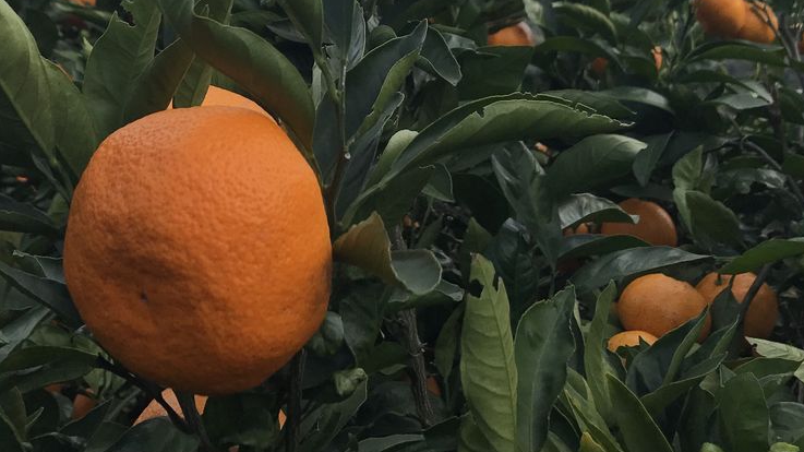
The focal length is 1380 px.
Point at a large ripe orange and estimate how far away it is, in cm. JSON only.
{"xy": [200, 247], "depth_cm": 37.5}
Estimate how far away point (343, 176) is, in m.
0.415
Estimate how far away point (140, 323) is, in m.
0.385
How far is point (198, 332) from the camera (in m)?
0.379
